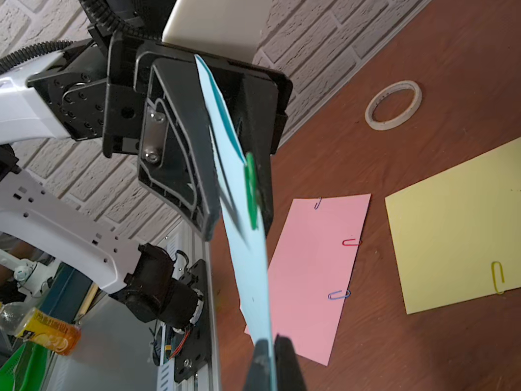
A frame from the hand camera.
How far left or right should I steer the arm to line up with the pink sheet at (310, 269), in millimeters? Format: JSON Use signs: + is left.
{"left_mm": -45}
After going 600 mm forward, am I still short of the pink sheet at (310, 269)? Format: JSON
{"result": false}
